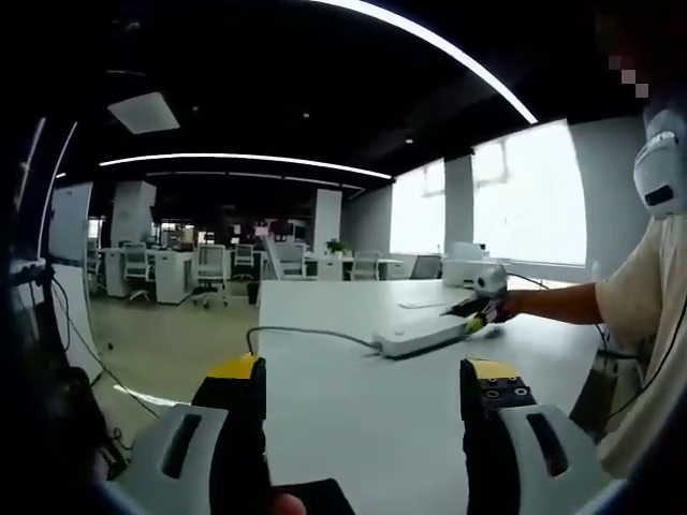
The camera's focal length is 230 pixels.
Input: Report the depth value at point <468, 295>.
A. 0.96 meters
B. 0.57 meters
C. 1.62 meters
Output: A
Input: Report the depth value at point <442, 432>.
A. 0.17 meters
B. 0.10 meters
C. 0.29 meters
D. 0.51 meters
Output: A
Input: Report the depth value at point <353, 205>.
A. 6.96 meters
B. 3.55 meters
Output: A
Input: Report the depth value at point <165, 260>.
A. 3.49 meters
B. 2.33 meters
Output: B
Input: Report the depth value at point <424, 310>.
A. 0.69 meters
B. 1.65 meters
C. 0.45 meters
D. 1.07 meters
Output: A
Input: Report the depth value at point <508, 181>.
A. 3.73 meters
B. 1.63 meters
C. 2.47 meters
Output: C
